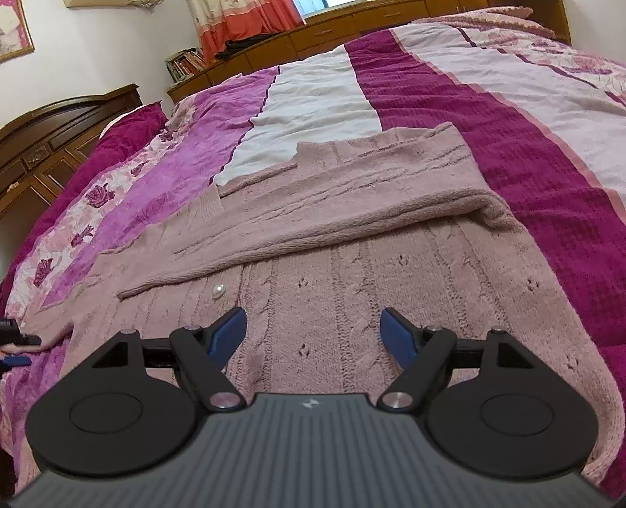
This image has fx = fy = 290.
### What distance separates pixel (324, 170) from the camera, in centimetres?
It's about 32.2 centimetres away.

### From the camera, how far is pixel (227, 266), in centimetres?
25.9 centimetres from the camera.

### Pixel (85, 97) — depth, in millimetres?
Close to 1245 millimetres.

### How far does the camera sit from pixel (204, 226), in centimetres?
Looks like 34.3 centimetres.

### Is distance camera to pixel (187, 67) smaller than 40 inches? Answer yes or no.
no

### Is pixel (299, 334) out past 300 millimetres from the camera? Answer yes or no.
no

